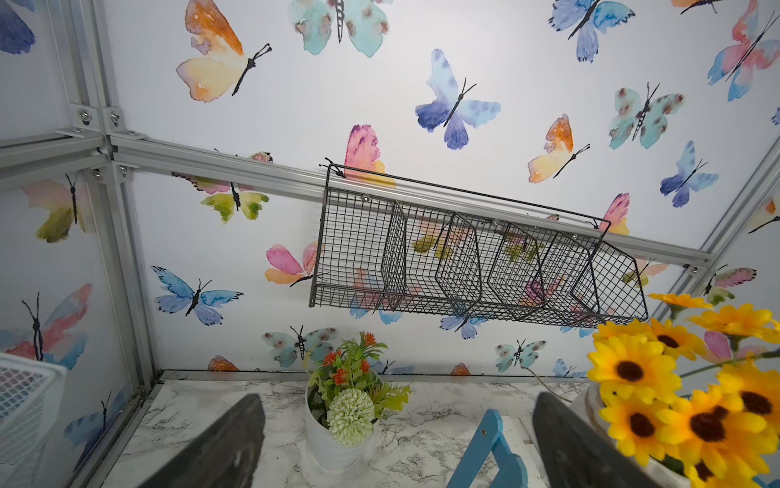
Q: Align with the sunflower pot at [586, 405]: left or right?
A: right
Q: Which way must you shift to be aligned with the white pot at [334, 456]: left or right?
A: left
Q: Along the gripper's pointing direction, would the white pot at [334, 456] lie beyond a 400 millimeters advance? Return a boolean.
A: False
